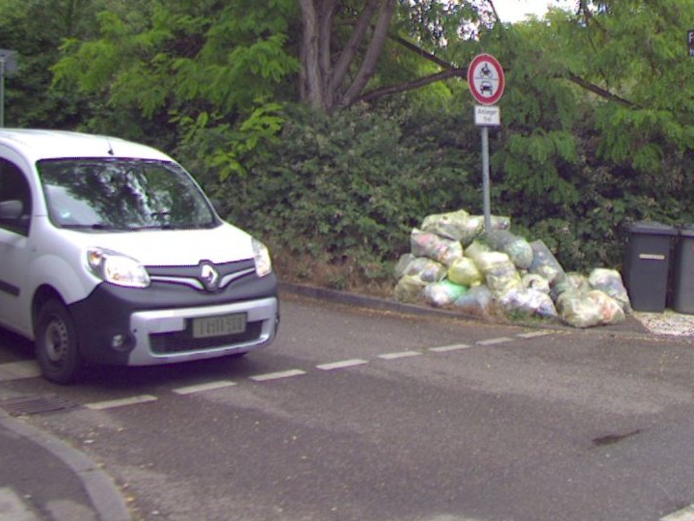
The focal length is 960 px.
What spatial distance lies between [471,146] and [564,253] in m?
2.60

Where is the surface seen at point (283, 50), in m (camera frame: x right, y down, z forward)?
(-1.07, -3.43, 16.02)

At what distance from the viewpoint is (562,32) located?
11.8 meters

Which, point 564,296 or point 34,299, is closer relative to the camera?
point 34,299

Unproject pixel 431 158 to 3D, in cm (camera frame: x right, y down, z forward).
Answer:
(116, -135, 1299)

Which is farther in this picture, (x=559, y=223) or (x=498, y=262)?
(x=559, y=223)

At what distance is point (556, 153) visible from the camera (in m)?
12.7

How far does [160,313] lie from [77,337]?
25.8 inches

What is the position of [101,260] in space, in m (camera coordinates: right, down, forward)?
(-1.77, -0.01, 6.99)

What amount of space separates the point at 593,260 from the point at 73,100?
12052mm

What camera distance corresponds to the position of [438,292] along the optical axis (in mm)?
10856

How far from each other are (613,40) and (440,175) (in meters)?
2.71

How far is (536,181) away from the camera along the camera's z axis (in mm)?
12143

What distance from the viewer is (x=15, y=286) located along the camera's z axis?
25.1ft

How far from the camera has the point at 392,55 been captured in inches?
616

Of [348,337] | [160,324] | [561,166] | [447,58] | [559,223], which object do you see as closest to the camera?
[160,324]

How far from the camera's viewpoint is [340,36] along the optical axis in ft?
48.0

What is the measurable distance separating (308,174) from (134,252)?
20.1 ft

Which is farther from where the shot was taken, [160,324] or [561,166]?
[561,166]

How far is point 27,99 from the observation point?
2007 cm

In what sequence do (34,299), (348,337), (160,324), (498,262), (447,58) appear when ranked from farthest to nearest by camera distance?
(447,58), (498,262), (348,337), (34,299), (160,324)

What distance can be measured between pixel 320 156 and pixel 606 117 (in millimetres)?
3744

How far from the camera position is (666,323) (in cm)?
1053
